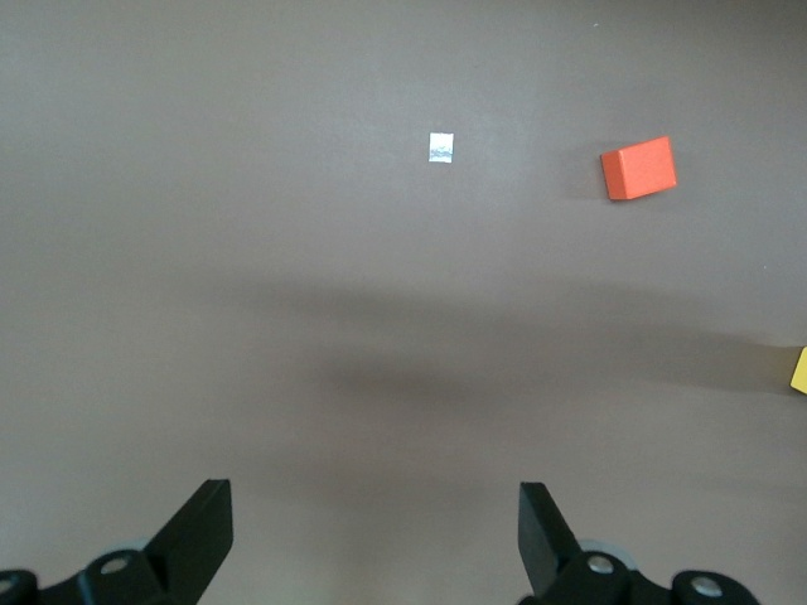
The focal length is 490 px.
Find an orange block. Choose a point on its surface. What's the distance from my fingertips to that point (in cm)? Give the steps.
Where the fingertips would meet: at (376, 492), depth: about 16.4 cm
Orange block: at (639, 169), depth: about 46.4 cm
Forward = object depth - fingertip depth = 46.4 - 16.4 = 30.0 cm
Right of the fingertips: about 23.2 cm
Down from the fingertips: about -19.5 cm
Distance = sqrt(forward^2 + right^2 + down^2) = sqrt(30.0^2 + 23.2^2 + (-19.5)^2) = 42.6 cm
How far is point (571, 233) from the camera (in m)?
0.53
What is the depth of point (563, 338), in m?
0.55
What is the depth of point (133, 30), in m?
0.49
